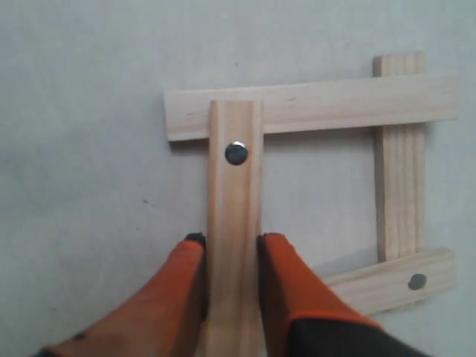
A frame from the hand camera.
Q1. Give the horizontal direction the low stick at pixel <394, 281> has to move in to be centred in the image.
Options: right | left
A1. left

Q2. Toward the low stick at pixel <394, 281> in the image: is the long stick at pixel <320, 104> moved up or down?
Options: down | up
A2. down

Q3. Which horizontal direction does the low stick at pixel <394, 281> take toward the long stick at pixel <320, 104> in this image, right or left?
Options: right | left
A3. left

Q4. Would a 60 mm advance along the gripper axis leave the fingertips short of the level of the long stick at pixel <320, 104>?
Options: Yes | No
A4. No

